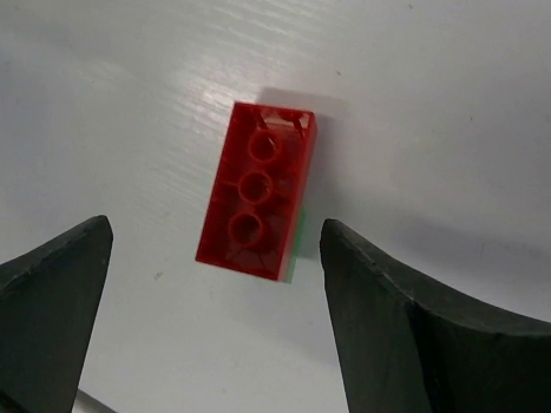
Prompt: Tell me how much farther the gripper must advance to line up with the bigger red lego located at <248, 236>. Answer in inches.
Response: The bigger red lego located at <248, 236>: 0.5 in.

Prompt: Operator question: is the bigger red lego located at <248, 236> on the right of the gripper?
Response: Yep

